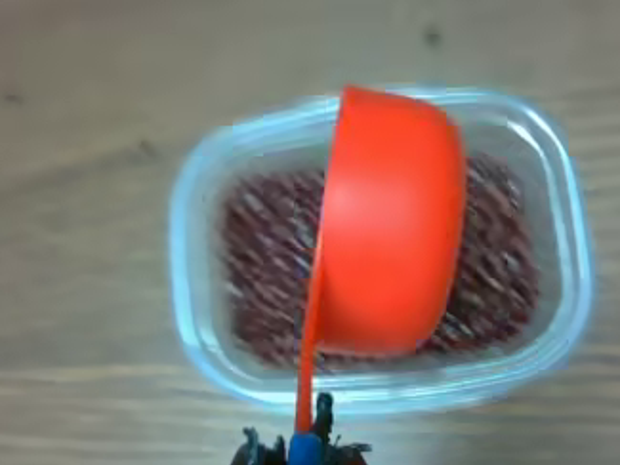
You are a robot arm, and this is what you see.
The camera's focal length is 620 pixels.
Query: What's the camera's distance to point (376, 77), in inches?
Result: Around 12.8 in.
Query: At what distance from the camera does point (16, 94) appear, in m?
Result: Around 0.367 m.
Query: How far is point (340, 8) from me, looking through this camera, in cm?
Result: Around 33.6 cm.
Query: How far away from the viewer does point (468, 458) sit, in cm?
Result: Around 28.4 cm.
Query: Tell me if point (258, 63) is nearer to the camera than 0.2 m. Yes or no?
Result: No.
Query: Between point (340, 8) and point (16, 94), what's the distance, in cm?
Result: Around 19.5 cm.
